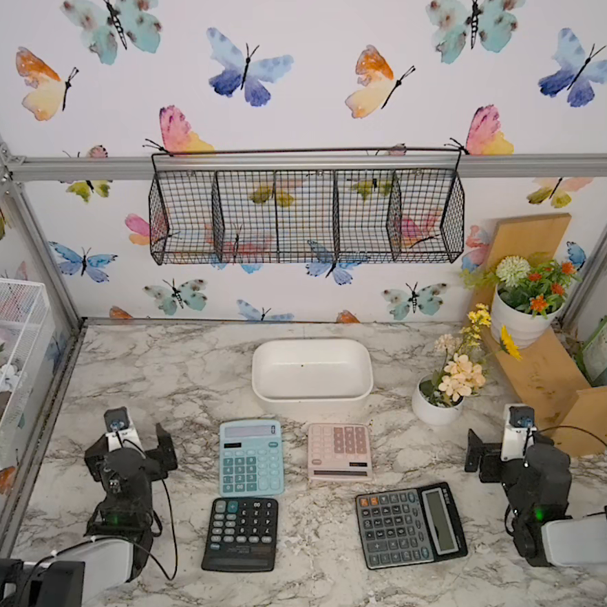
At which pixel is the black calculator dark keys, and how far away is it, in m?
(239, 534), 0.884 m
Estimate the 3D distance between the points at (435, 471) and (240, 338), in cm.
52.6
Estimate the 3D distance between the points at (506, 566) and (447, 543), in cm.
10.8
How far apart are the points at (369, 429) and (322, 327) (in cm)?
29.9
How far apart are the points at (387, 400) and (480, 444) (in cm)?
27.1
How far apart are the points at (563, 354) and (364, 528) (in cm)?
57.1
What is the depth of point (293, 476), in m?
0.98
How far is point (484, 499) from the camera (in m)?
0.95
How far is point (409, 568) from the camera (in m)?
0.87
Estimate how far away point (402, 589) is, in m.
0.85
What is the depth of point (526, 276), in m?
1.00
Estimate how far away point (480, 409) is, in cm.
107.9
